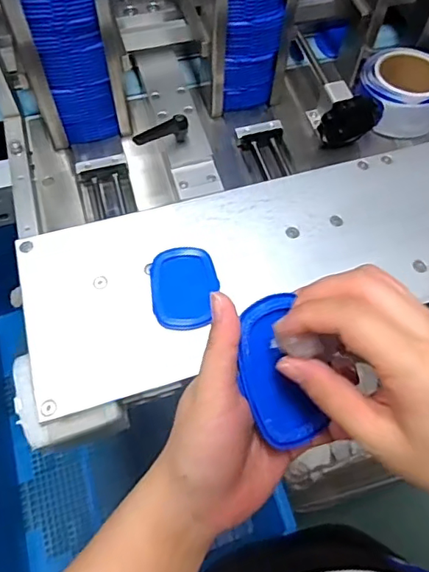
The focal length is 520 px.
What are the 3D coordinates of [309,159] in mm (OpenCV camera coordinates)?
(124, -165, 653)

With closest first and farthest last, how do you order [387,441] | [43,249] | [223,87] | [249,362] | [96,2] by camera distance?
1. [387,441]
2. [249,362]
3. [96,2]
4. [43,249]
5. [223,87]

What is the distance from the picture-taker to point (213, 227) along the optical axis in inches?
20.93

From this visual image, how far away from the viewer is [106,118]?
603mm

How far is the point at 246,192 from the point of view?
545 millimetres

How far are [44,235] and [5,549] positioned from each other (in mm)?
857

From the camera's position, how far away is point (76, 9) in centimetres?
45.8

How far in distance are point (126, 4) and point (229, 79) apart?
0.585ft

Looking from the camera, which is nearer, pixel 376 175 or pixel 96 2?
pixel 96 2

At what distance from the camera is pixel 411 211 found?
1.798 ft

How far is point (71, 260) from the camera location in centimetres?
51.4

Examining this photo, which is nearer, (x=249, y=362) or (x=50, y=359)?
(x=249, y=362)

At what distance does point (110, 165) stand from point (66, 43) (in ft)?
0.487

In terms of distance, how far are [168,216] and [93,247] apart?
0.083 metres

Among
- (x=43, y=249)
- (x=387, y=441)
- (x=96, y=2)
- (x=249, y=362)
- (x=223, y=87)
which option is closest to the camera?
(x=387, y=441)

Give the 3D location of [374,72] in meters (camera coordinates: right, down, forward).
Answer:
(0.201, -0.268, 0.615)

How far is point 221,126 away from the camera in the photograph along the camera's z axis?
63.9cm

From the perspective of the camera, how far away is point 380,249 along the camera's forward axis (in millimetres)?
524

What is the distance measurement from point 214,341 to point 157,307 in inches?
8.37

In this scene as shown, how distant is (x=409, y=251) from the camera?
524 millimetres

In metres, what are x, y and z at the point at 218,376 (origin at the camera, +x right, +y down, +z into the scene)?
(0.002, 0.046, 0.281)

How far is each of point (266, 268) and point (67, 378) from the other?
212 millimetres
